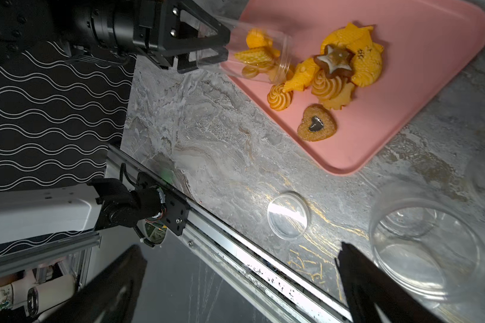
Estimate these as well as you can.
1. If you cut the photo in half but wanted to keep the heart-shaped cookie, which half would you throw away, right or left?
left
2. Which side edge of the image is the pink tray at column 431, row 31 not close to, right or left?
left
